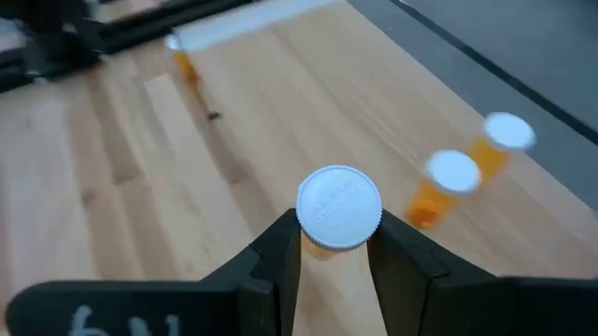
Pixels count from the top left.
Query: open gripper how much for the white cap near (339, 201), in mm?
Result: 25 mm
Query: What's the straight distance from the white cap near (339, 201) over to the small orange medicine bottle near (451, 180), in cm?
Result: 9.4 cm
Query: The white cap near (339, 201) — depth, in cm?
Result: 9.1 cm
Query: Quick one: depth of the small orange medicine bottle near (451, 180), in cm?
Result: 15.7 cm
